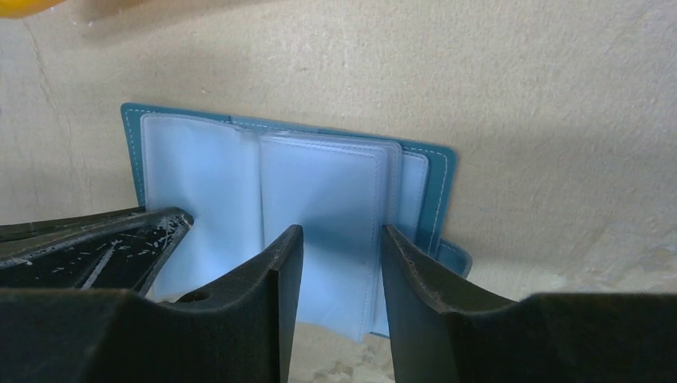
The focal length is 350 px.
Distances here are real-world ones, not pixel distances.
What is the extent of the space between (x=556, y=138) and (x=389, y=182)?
2.53 inches

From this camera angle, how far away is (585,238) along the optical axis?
13.7cm

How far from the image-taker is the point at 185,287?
7.86 inches

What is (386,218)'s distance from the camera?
151 millimetres

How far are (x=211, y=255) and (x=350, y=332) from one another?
0.279ft

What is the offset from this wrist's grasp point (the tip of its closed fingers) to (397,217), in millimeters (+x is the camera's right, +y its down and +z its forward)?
(24, -6, 3)

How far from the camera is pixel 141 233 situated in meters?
0.158

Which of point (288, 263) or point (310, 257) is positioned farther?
point (310, 257)

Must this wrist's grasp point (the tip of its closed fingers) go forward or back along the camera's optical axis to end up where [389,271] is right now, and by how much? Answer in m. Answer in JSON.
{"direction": "back", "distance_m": 0.034}

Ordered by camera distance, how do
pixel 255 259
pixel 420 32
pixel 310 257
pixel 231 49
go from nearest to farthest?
pixel 255 259, pixel 420 32, pixel 231 49, pixel 310 257

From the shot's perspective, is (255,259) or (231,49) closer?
(255,259)

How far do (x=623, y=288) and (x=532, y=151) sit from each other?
2.79 inches

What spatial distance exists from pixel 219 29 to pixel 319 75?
0.048m

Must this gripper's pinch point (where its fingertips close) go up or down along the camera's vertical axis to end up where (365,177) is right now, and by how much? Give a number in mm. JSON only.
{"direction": "up", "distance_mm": 23}

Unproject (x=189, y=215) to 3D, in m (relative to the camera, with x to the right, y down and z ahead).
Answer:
(-0.079, 0.009, 0.176)

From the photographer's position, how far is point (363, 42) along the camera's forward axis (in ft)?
0.434

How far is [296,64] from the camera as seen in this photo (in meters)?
0.143

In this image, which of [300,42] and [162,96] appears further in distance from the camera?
[162,96]

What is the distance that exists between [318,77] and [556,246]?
12.0 cm

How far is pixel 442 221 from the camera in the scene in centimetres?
15.1

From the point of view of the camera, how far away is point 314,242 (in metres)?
0.165

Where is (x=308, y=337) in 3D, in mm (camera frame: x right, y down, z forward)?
(-22, 82, 204)

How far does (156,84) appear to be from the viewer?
0.541ft

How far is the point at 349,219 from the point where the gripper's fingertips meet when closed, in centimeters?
0.8

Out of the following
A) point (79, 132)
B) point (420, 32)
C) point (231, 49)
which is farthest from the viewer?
point (79, 132)

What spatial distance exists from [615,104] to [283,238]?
124mm

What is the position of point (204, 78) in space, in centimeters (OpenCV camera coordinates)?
(-6.4, -5.4, 15.7)
